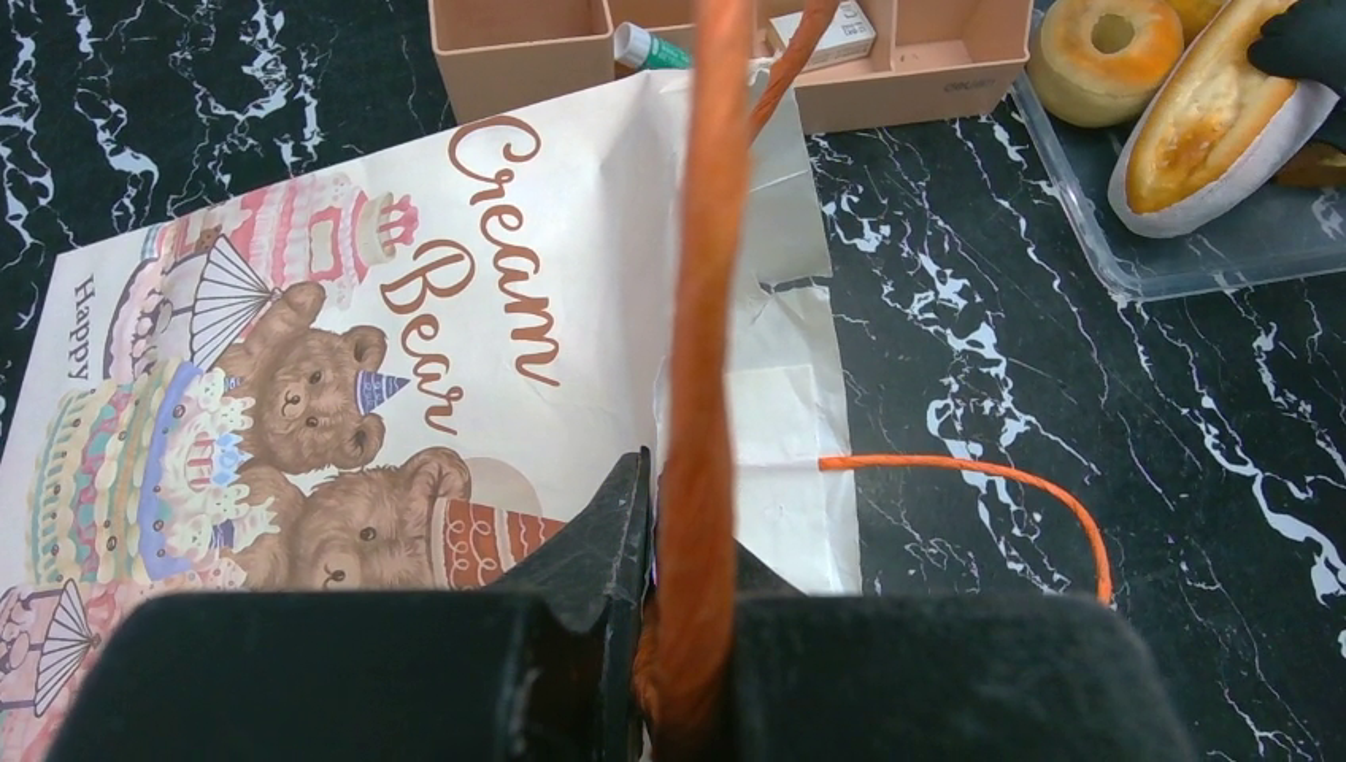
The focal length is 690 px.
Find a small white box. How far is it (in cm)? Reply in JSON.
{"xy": [848, 38], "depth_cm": 38.9}
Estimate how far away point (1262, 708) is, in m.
0.31
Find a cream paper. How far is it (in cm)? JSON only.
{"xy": [348, 361], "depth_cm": 19.7}
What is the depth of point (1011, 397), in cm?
35.9
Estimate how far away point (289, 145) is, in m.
0.40
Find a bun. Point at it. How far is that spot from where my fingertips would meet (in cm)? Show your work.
Where the fingertips would meet: pixel (651, 474), depth ≈ 14.9 cm
Bun: pixel (1230, 118), depth ≈ 34.7 cm
Ahead = object depth - fingertip depth = 34.7 - 14.9 = 19.8 cm
Right of the fingertips ≈ 29.4 cm
Down from the fingertips ≈ -15.7 cm
Straight-line distance = sqrt(ahead^2 + right^2 + down^2) = sqrt(19.8^2 + 29.4^2 + (-15.7)^2) = 38.8 cm
